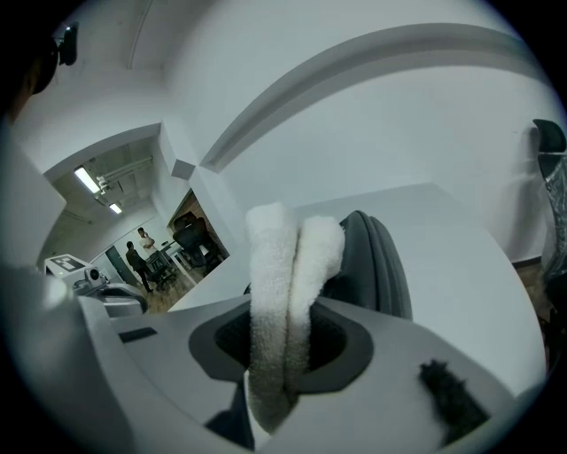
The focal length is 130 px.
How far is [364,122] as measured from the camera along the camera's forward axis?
0.502 meters

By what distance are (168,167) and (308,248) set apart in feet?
6.053

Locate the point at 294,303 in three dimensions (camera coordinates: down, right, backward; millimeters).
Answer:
(48, 6, -76)

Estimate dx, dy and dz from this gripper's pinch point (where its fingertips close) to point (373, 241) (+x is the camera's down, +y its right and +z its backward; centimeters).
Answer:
(-3.5, 11.6, -4.0)

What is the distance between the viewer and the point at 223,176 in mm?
1264

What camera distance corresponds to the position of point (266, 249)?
81 millimetres

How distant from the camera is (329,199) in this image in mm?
829

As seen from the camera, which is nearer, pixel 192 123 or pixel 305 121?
pixel 305 121

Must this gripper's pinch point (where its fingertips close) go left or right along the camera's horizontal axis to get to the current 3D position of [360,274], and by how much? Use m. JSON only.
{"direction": "right", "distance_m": 0.083}

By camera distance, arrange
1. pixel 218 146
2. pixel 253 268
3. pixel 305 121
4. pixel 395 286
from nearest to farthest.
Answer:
pixel 253 268 < pixel 395 286 < pixel 305 121 < pixel 218 146

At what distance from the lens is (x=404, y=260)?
246 millimetres

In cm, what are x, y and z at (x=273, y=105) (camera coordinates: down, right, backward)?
(-76.6, -7.3, -66.3)

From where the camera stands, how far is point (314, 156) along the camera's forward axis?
2.411 feet

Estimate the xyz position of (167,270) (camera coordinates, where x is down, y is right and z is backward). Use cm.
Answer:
(133.3, -356.7, -318.6)

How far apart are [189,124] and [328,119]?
4.108 ft

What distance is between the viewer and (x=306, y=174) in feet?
2.704

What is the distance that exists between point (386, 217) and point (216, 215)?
147.2cm

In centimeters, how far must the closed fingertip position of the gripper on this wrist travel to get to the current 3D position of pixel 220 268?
61.0

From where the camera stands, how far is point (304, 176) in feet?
2.752

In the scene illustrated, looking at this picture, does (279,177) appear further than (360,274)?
Yes

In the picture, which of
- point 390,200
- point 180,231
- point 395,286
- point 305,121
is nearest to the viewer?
point 395,286

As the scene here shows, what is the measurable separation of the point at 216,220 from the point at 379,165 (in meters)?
1.553

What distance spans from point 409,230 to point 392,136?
500 millimetres

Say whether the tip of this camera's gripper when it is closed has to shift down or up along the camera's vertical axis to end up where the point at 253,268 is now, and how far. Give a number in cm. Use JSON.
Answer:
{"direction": "up", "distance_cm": 2.8}

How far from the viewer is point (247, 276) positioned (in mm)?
458

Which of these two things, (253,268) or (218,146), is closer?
(253,268)
